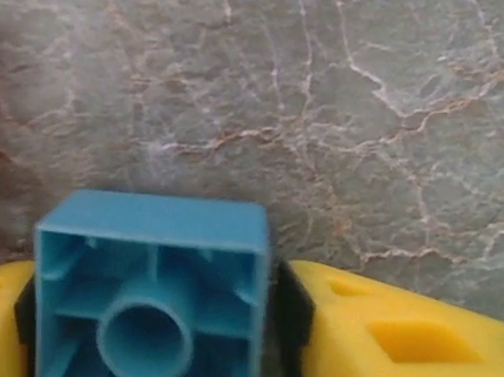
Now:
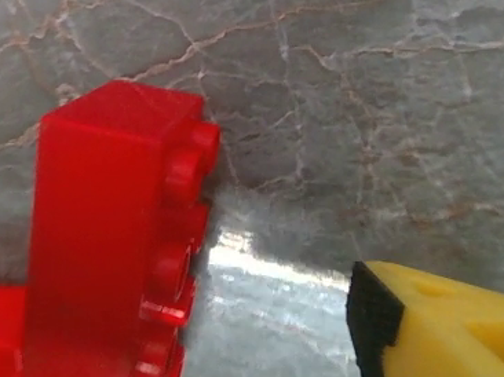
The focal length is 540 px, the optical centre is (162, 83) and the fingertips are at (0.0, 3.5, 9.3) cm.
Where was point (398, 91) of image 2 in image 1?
[163, 13]
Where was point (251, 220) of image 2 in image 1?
[23, 161]
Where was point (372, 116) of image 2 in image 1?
[139, 40]
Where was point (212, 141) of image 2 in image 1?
out of view
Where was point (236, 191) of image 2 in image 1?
[7, 129]
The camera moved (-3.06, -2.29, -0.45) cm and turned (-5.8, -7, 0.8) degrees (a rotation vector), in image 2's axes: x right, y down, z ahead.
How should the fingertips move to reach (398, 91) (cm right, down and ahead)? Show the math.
Match in image 1: (163, 13)
Lens distortion: small
With the camera's turn undone = (163, 13) rotated by (5.8, 7, -0.8) degrees = (229, -45)
Shift in x = 229 - 398 = -169 px
Pixels from centre = 229 - 162 = 67 px
Depth = (focal length · move right - pixels from centre · move ahead) / shift = (540 · (-3.06) - 67 · (-0.45)) / (-169) = (-1652.4 - (-30.15)) / (-169) = -1622.25 / (-169) = 9.6 cm
Right of the camera = (x - centre x) · depth / focal length = (398 - 162) · 9.6 / 540 = 4.2 cm
Down from the camera = (y - centre y) · depth / focal length = (91 - 83) · 9.6 / 540 = 0.1 cm
Offset = (right, down, depth) - fingertips = (4.2, 0.1, 9.6) - (0.0, 3.5, 9.3) = (4.2, -3.4, 0.3) cm
Would the fingertips close on that exact spot? no
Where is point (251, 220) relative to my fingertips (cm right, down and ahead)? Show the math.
Match in image 1: (23, 161)
Lens distortion: small
With the camera's turn undone = (23, 161) rotated by (5.8, 7, -0.8) degrees = (93, 106)
Shift in x = 93 - 251 = -158 px
Pixels from centre = 93 - 162 = -69 px
Depth = (focal length · move right - pixels from centre · move ahead) / shift = (540 · (-3.06) - (-69) · (-0.45)) / (-158) = (-1652.4 - 31.05) / (-158) = -1683.45 / (-158) = 10.7 cm
Right of the camera = (x - centre x) · depth / focal length = (251 - 162) · 10.7 / 540 = 1.8 cm
Down from the camera = (y - centre y) · depth / focal length = (220 - 83) · 10.7 / 540 = 2.7 cm
Offset = (right, down, depth) - fingertips = (1.8, 2.7, 10.7) - (0.0, 3.5, 9.3) = (1.8, -0.8, 1.4) cm
Would the fingertips close on that exact spot? maybe
